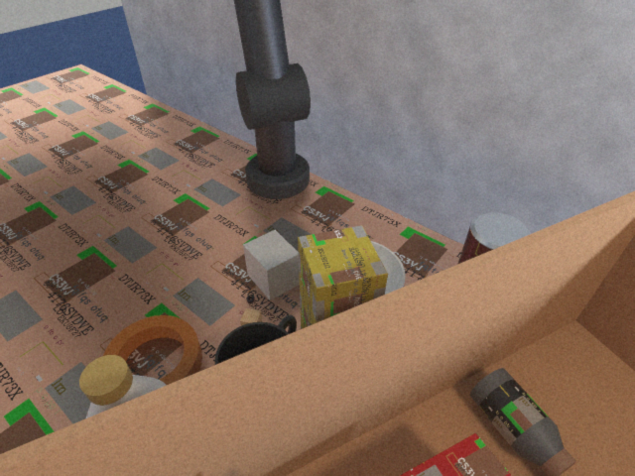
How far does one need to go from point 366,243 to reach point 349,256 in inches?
0.95

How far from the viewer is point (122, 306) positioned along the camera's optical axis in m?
0.58

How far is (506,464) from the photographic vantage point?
43.0cm

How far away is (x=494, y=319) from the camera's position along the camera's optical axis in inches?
16.59

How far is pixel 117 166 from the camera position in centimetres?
83.1

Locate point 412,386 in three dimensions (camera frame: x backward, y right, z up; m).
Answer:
(-0.430, 0.096, -0.150)

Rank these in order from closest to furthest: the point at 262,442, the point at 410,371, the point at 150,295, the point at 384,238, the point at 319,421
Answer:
1. the point at 262,442
2. the point at 319,421
3. the point at 410,371
4. the point at 150,295
5. the point at 384,238

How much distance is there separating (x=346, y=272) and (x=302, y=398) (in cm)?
11.0

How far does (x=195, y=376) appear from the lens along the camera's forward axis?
0.861 feet

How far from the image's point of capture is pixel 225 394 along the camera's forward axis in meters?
0.28

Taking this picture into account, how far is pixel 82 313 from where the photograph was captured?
1.864 feet

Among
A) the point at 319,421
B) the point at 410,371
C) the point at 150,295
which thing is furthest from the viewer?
the point at 150,295

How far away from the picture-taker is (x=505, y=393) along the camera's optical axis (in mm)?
436

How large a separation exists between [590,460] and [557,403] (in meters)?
0.06

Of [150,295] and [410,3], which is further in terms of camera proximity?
[410,3]

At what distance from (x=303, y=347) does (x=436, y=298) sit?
4.56 inches

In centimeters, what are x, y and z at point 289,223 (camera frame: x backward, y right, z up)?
(-70.7, -4.7, 2.4)

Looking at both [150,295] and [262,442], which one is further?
[150,295]

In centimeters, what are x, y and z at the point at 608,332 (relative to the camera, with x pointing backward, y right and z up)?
(-52.3, 35.8, -11.6)

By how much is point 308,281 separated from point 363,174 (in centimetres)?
62.5

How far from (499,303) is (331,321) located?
195mm

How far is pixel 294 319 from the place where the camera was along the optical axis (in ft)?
1.60
